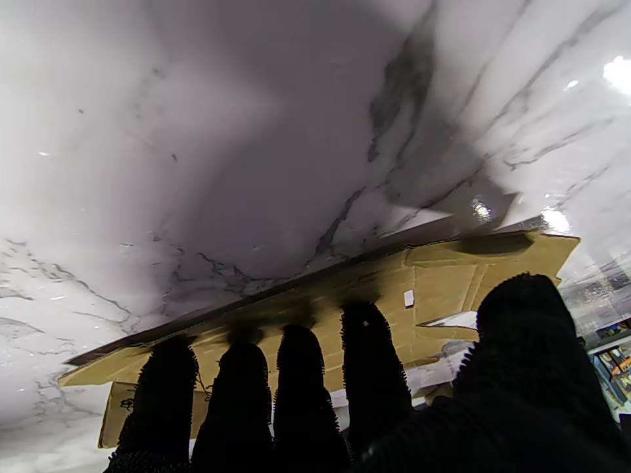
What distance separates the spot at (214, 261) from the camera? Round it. 0.11 m.
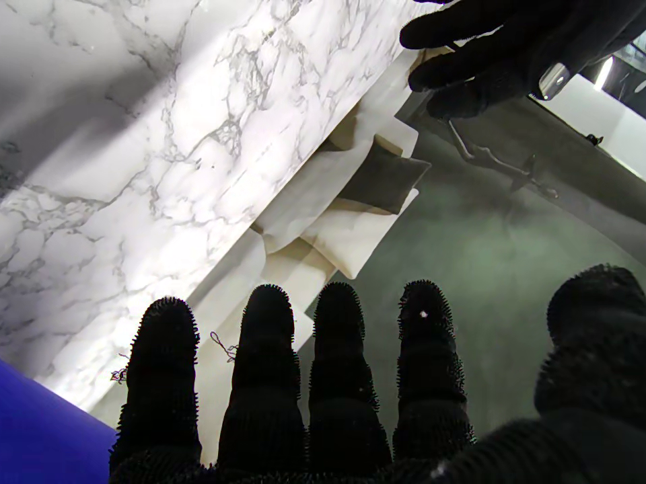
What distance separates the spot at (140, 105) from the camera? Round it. 0.19 m.
